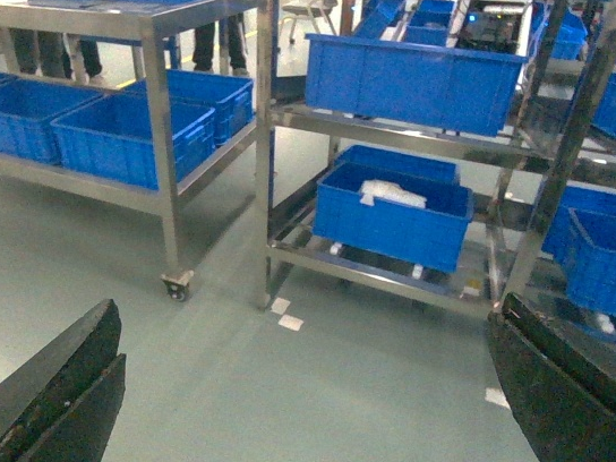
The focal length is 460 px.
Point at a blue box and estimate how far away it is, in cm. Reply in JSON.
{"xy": [453, 88], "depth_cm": 99.8}
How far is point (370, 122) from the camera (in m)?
1.07
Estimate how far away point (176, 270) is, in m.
1.45
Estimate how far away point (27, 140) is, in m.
1.49
